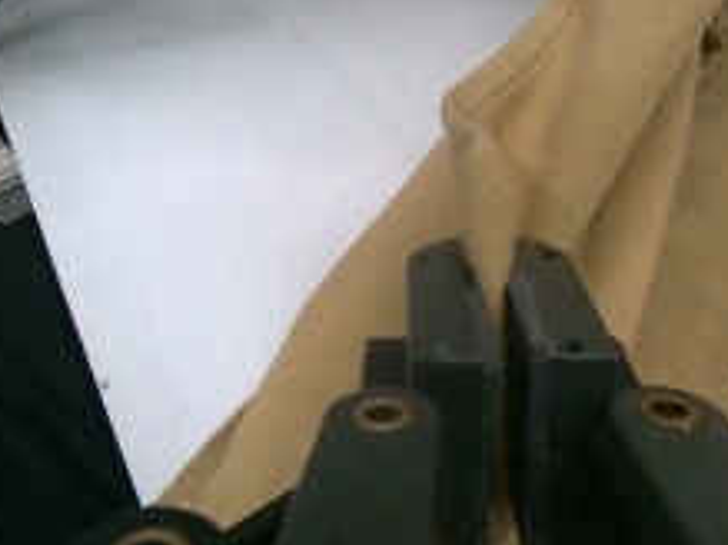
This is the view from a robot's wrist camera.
### Estimate the distance from the camera to pixel column 274, row 167. (Unit: mm) No need to be exact.
233

### Checking: how far is pixel column 74, row 114 from my camera right now in mm? No need to be exact.
267

### Could you estimate how far pixel column 8, row 260 is from the camera in mm? No need to be exact.
346

### Give me the depth of pixel column 174, row 247. (Unit: mm) No need to be exact.
222

### depth from camera for pixel column 207, row 234
(Unit: mm) No need to be exact.
223

